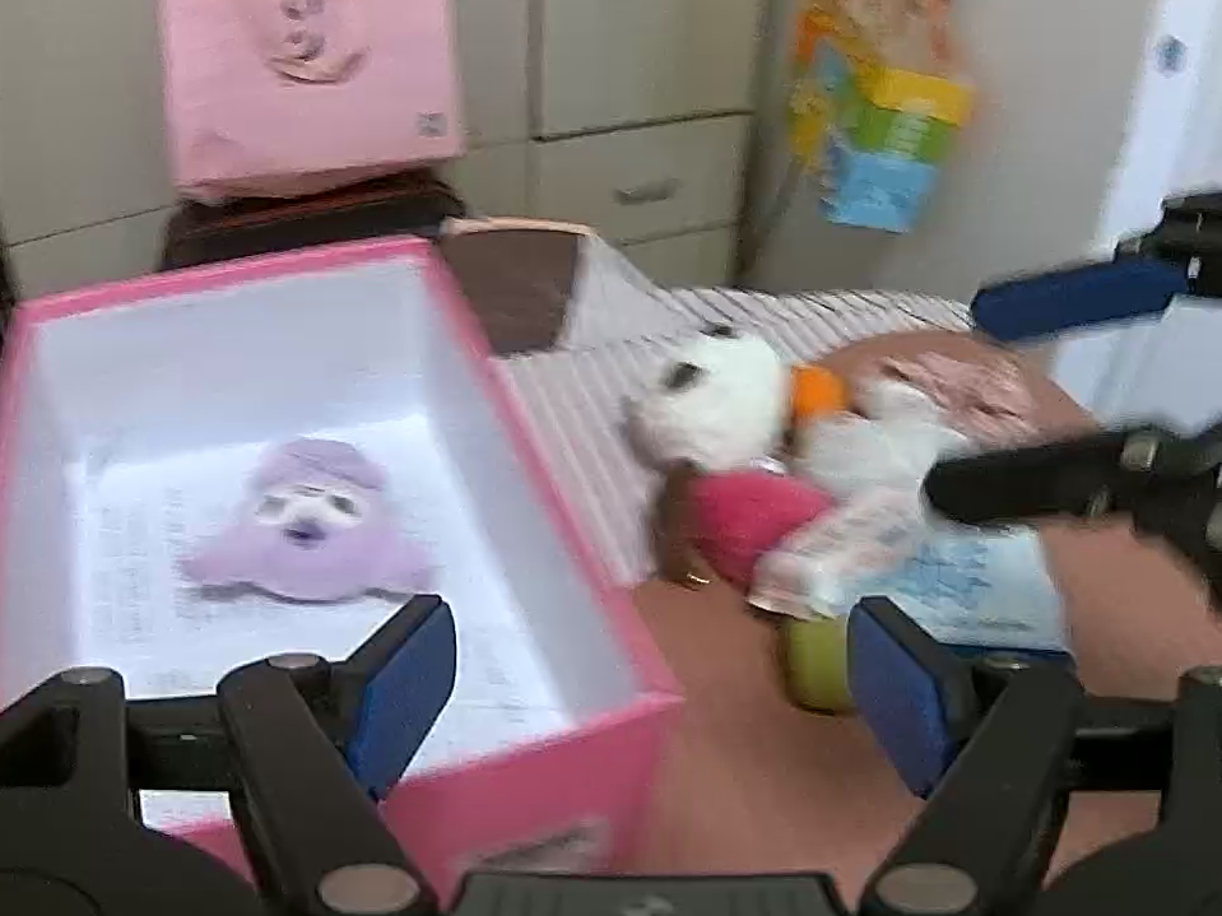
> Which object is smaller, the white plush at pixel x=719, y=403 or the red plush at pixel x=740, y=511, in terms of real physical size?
The red plush
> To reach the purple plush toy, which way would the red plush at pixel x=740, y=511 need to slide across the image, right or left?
Left
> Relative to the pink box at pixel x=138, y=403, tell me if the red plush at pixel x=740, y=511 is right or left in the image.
Right
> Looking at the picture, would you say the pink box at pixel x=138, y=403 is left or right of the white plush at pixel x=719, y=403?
Left
